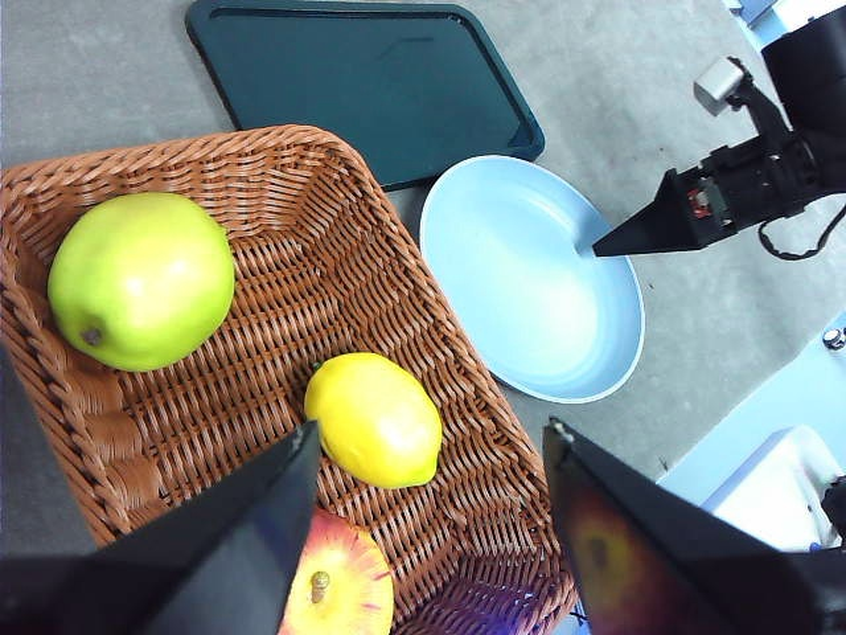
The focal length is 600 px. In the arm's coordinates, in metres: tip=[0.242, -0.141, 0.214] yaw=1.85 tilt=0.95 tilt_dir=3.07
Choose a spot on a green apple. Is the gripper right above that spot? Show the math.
Green apple: at (143, 279)
Going straight down, the gripper lands at: (247, 561)
Offset right in the image ~ -0.072 m
Offset up in the image ~ 0.093 m
Image right, in the arm's axes = (cos(yaw), sin(yaw)) = (cos(1.85), sin(1.85)) = (-0.276, 0.961)
Image up, in the arm's axes = (-sin(yaw), cos(yaw)) = (-0.961, -0.276)
Move = offset right * image right + offset up * image up = -0.072 * (-0.276, 0.961) + 0.093 * (-0.961, -0.276) = (-0.070, -0.095) m
Goal = tip + move = (0.242, -0.141) + (-0.070, -0.095) = (0.172, -0.236) m
Length of the move = sqrt((-0.070)**2 + (-0.095)**2) = 0.118 m
Lined up (within 0.02 m)? 0.118 >= 0.02, so no
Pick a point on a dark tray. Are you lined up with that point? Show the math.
Dark tray: at (362, 80)
Going straight down, the gripper lands at: (247, 561)
Offset right in the image ~ 0.032 m
Offset up in the image ~ 0.348 m
Image right, in the arm's axes = (cos(yaw), sin(yaw)) = (cos(1.85), sin(1.85)) = (-0.276, 0.961)
Image up, in the arm's axes = (-sin(yaw), cos(yaw)) = (-0.961, -0.276)
Move = offset right * image right + offset up * image up = 0.032 * (-0.276, 0.961) + 0.348 * (-0.961, -0.276) = (-0.343, -0.065) m
Goal = tip + move = (0.242, -0.141) + (-0.343, -0.065) = (-0.101, -0.206) m
Length of the move = sqrt((-0.343)**2 + (-0.065)**2) = 0.349 m
Lined up (within 0.02 m)? 0.349 >= 0.02, so no
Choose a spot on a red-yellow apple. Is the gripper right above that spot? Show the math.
Red-yellow apple: at (337, 589)
Going straight down, the gripper lands at: (247, 561)
Offset right in the image ~ 0.022 m
Offset up in the image ~ -0.018 m
Image right, in the arm's axes = (cos(yaw), sin(yaw)) = (cos(1.85), sin(1.85)) = (-0.276, 0.961)
Image up, in the arm's axes = (-sin(yaw), cos(yaw)) = (-0.961, -0.276)
Move = offset right * image right + offset up * image up = 0.022 * (-0.276, 0.961) + (-0.018) * (-0.961, -0.276) = (0.011, 0.026) m
Goal = tip + move = (0.242, -0.141) + (0.011, 0.026) = (0.253, -0.115) m
Length of the move = sqrt(0.011**2 + 0.026**2) = 0.028 m
Lined up (within 0.02 m)? 0.028 >= 0.02, so no
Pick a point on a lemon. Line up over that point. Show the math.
Lemon: at (374, 418)
Going straight down, the gripper lands at: (247, 561)
Offset right in the image ~ 0.037 m
Offset up in the image ~ 0.057 m
Image right, in the arm's axes = (cos(yaw), sin(yaw)) = (cos(1.85), sin(1.85)) = (-0.276, 0.961)
Image up, in the arm's axes = (-sin(yaw), cos(yaw)) = (-0.961, -0.276)
Move = offset right * image right + offset up * image up = 0.037 * (-0.276, 0.961) + 0.057 * (-0.961, -0.276) = (-0.065, 0.020) m
Goal = tip + move = (0.242, -0.141) + (-0.065, 0.020) = (0.177, -0.121) m
Length of the move = sqrt((-0.065)**2 + 0.020**2) = 0.068 m
Lined up to begin with (within 0.02 m)? 0.068 >= 0.02, so no
